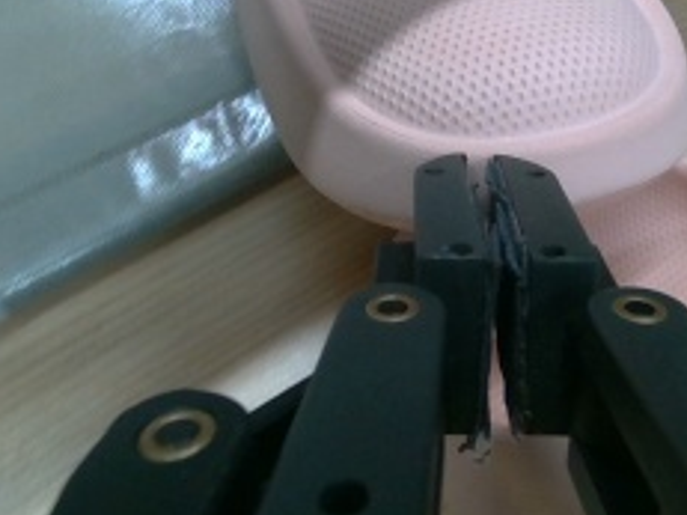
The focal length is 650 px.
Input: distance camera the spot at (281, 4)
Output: 12.3 cm
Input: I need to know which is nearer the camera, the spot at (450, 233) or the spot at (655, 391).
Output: the spot at (655, 391)
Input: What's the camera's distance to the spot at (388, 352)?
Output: 6.9 cm
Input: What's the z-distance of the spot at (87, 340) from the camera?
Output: 16.6 cm
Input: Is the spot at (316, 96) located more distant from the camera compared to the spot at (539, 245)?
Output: yep
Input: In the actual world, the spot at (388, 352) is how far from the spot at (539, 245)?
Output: 2.7 cm
